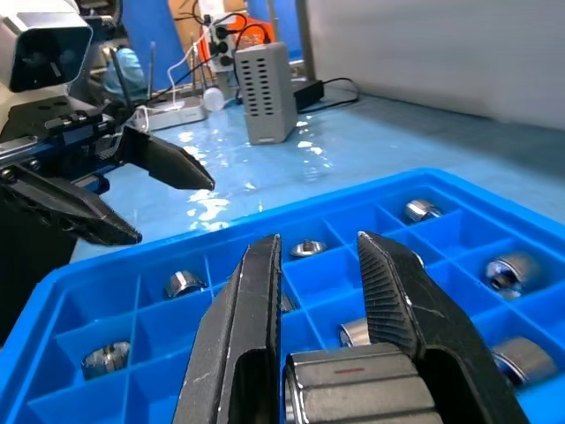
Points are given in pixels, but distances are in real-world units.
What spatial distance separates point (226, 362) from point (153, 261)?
0.244m

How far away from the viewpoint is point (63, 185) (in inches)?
6.82

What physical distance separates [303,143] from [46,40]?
20.16 inches

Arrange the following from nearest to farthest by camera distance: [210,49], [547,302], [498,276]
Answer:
[547,302] < [498,276] < [210,49]

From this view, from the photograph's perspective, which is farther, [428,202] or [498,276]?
[428,202]

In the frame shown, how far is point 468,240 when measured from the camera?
0.283 metres

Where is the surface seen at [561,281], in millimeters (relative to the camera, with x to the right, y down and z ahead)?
(179, 43, 216)

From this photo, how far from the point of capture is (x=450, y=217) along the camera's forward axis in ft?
0.949

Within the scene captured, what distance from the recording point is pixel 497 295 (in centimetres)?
20.8

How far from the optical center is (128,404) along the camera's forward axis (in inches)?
7.35

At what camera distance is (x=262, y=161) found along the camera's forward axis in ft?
1.963

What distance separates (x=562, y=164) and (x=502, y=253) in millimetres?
264

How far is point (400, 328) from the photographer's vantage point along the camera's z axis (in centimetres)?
6.9

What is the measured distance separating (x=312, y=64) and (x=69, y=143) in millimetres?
1100

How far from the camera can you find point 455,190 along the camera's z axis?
307 mm

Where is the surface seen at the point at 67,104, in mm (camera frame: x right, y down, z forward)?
(-124, -64, 203)

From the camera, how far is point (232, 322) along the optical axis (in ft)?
0.218

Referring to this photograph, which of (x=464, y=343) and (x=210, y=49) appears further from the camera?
(x=210, y=49)

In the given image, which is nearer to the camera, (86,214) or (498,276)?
(86,214)

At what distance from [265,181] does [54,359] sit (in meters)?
0.347

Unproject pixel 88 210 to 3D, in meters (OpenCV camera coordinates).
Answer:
(-0.090, -0.001, 0.165)

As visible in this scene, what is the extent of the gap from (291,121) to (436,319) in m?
0.676

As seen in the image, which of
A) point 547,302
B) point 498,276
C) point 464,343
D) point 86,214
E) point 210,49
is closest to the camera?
point 464,343
